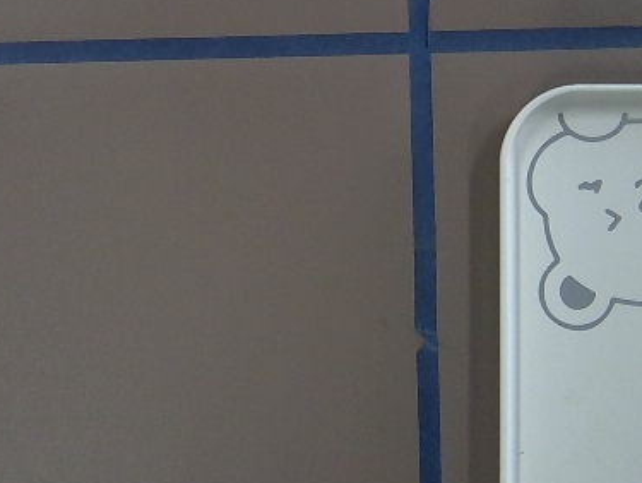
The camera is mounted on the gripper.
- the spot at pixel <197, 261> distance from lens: 36.3 centimetres.
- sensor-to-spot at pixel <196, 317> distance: 36.5 centimetres.
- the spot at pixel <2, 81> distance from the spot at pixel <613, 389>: 31.0 centimetres.
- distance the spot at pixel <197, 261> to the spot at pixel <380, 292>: 8.5 centimetres.
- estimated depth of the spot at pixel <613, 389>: 37.0 centimetres.
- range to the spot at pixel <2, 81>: 35.4 centimetres.
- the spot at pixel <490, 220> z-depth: 36.4 centimetres.
